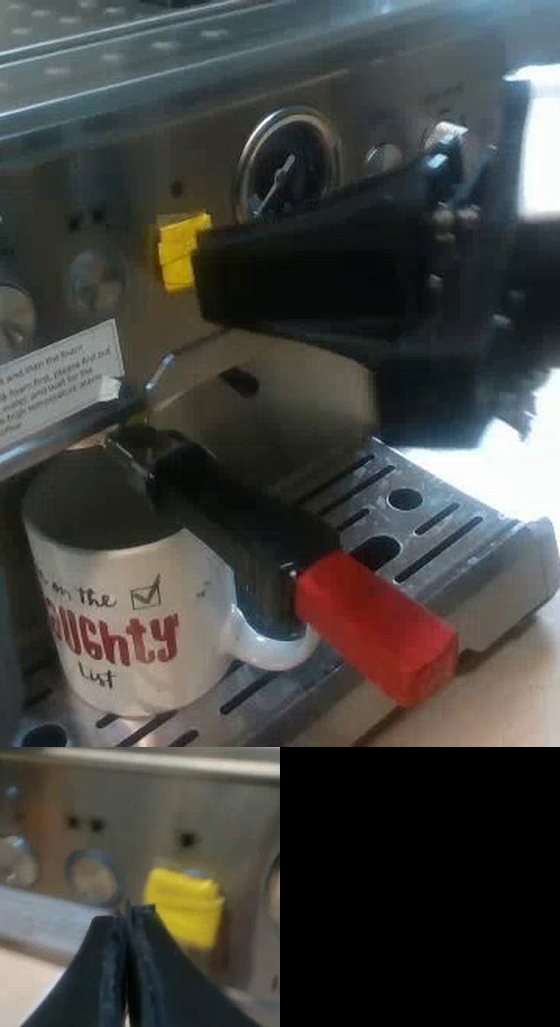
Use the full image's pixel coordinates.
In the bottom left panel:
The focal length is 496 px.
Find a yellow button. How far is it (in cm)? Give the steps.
Position in the image: (182, 905)
Edge pixels: (143, 900), (221, 919)
Size in the image = sqrt((221 - 143)^2 + (919 - 900)^2) = 80 px
Real size: about 2.1 cm
Depth = focal length * real size / size in the image = 496 * 2.1 / 80 = 13.0 cm
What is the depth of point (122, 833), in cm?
13.1
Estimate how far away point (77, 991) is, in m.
0.082
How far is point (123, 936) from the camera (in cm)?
10.5
